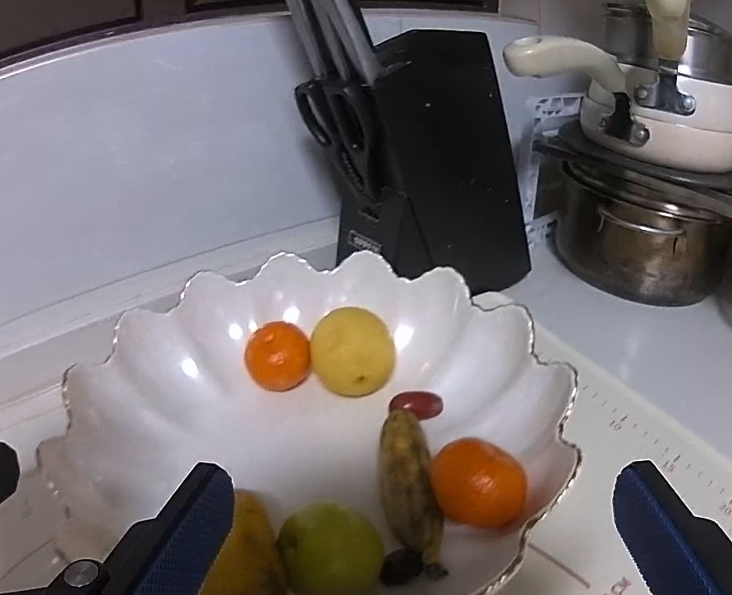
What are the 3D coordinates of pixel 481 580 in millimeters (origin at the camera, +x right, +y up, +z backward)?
(41, -106, -166)

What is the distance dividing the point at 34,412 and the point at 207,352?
0.549ft

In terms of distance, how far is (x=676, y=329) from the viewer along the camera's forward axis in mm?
401

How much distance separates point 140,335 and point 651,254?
1.385 ft

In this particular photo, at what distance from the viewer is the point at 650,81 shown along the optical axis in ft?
1.20

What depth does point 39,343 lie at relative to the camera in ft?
1.15

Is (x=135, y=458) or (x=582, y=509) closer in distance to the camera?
(x=582, y=509)

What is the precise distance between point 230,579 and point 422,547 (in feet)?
0.30

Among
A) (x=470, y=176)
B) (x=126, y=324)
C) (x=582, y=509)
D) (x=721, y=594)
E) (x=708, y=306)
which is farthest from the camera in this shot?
(x=708, y=306)

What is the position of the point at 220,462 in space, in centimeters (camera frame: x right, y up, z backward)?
(-9.1, -9.9, -29.0)

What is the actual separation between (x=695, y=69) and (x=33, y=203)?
54.9 centimetres

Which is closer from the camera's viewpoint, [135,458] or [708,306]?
[135,458]

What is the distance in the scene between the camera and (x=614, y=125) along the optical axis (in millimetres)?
401

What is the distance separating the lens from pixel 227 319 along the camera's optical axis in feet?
1.16

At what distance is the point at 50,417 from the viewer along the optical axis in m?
0.34

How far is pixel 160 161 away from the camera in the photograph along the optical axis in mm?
366

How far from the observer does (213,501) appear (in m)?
0.10

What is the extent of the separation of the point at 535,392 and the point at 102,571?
0.794 feet

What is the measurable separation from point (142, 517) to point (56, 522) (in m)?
0.08

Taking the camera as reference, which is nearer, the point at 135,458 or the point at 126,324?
the point at 135,458

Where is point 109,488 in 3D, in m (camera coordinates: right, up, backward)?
(-0.142, -0.100, -0.237)

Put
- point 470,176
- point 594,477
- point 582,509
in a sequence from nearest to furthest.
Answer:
point 582,509 < point 594,477 < point 470,176

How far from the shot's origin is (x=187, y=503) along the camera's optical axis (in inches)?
3.68
